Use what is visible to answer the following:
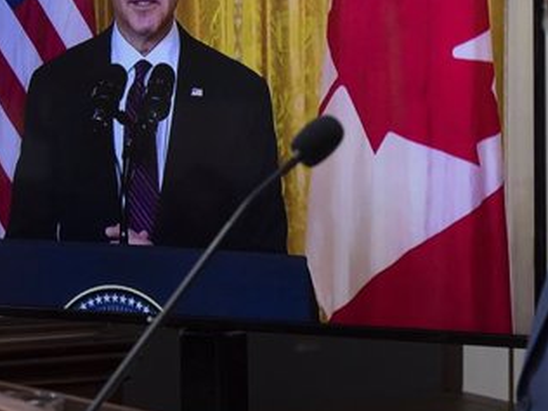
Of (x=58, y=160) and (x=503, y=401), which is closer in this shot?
(x=58, y=160)

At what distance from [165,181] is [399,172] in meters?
0.53

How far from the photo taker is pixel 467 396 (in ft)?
34.3

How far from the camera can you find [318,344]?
9974 mm

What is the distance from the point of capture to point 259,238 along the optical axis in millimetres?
7426

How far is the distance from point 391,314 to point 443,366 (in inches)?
129

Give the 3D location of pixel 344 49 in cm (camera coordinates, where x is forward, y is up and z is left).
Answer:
(730, 31, -14)

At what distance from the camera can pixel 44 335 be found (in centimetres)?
893

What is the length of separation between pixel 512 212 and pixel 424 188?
19 centimetres

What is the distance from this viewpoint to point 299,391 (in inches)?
391

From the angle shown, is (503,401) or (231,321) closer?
(231,321)

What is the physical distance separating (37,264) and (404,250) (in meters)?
0.90

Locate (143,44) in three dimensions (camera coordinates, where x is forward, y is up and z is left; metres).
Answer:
(7.60, 0.33, 0.27)

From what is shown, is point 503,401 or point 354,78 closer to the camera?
point 354,78

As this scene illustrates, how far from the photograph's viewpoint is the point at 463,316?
7192 millimetres

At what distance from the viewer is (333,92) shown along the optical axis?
734 centimetres

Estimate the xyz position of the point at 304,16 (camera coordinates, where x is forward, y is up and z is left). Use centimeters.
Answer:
(738, 38, -6)

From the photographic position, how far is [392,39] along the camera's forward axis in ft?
23.7

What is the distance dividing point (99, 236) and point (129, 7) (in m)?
0.47

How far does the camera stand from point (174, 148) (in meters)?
7.51

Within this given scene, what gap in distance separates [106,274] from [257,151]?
43 centimetres
